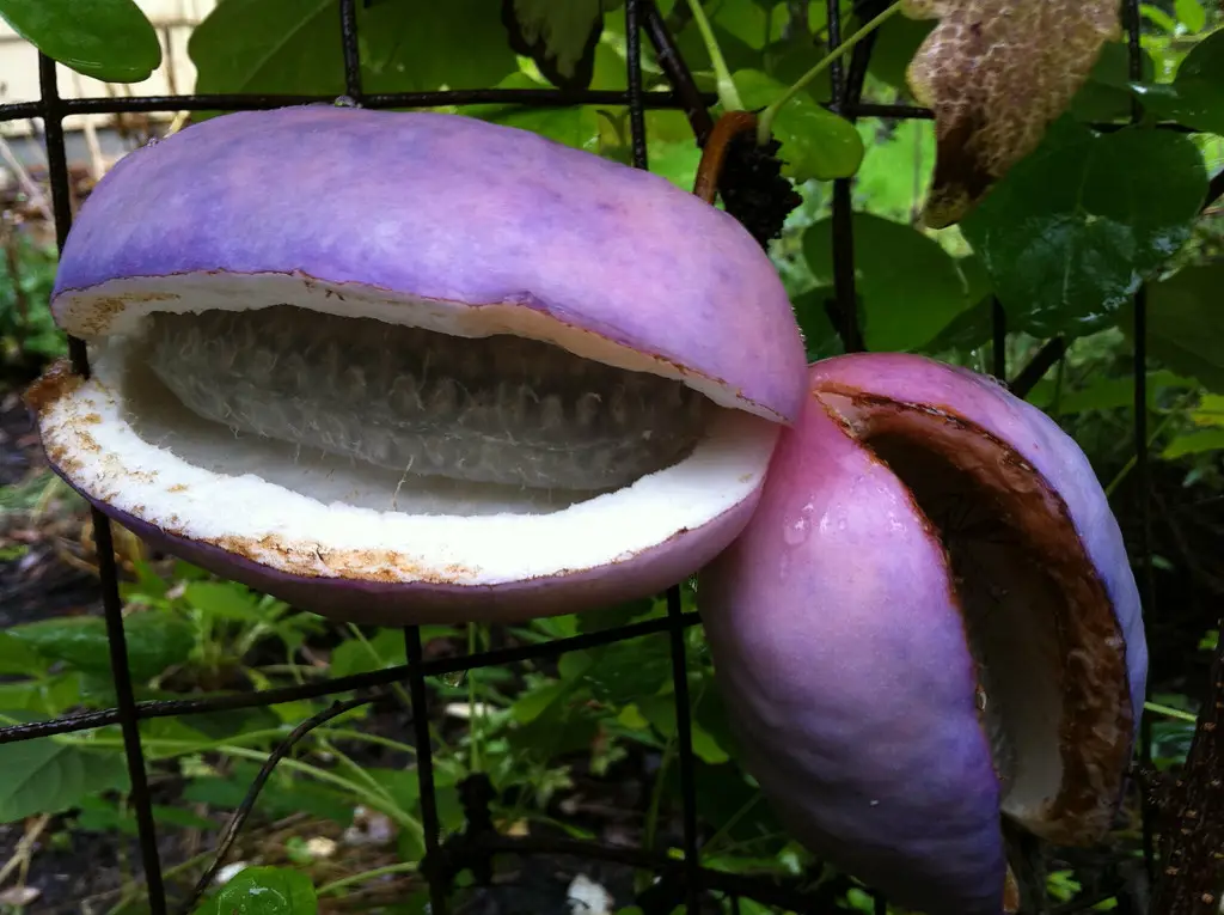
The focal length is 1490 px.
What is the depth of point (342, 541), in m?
0.191
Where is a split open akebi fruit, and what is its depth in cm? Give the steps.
Pixel: (418, 363)
Opposite edges: (57, 319), (799, 406)
Span in pixels = √((799 - 57)² + (406 - 319)²) = 747 px
Real span ≈ 9.6 cm
Distance from the camera = focal length · real span / span in pixels = 1490 · 9.6 / 747 = 19.1 cm
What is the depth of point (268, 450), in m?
0.216
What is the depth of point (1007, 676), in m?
0.242
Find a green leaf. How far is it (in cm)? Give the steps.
Pixel: (1085, 223)
Opposite edges: (996, 292), (1191, 142)
Span in pixels = √((1191 - 996)² + (292 - 142)²) = 246 px
Real span ≈ 4.1 cm
Distance from the camera = focal length · real span / span in pixels = 1490 · 4.1 / 246 = 24.8 cm
